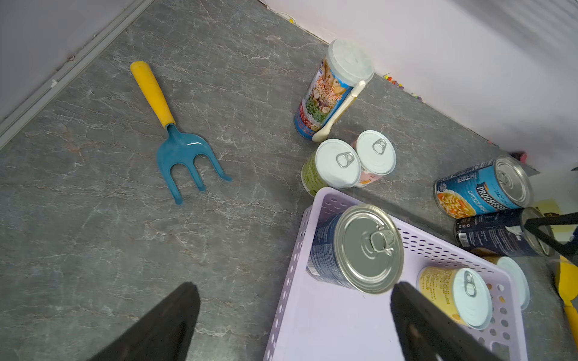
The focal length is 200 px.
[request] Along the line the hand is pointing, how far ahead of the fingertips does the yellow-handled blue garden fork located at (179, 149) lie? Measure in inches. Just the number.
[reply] 8.3
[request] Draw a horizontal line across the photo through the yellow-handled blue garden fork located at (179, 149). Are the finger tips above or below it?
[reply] below
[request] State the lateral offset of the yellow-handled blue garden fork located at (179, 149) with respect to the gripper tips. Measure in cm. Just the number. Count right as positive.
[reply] -15.9
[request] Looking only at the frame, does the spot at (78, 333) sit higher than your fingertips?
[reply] no
